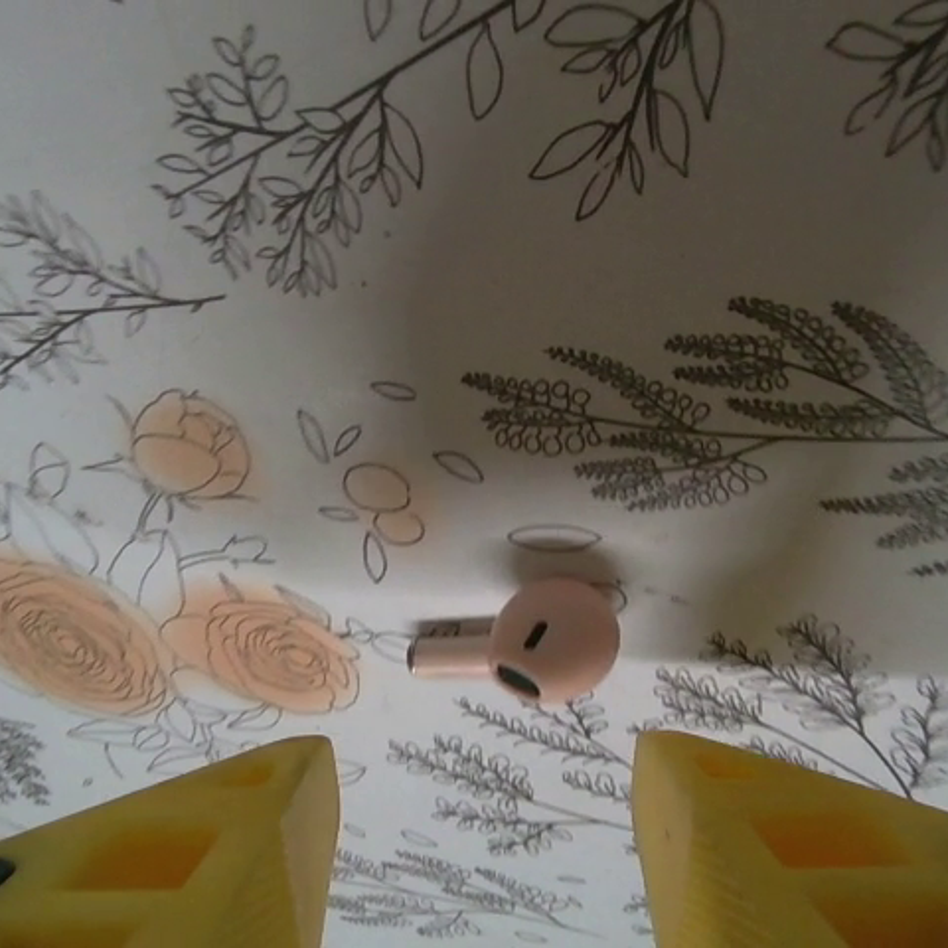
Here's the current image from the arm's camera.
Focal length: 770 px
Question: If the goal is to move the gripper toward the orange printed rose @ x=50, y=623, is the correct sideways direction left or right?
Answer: left

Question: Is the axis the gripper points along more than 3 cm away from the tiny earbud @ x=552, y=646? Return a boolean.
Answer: false

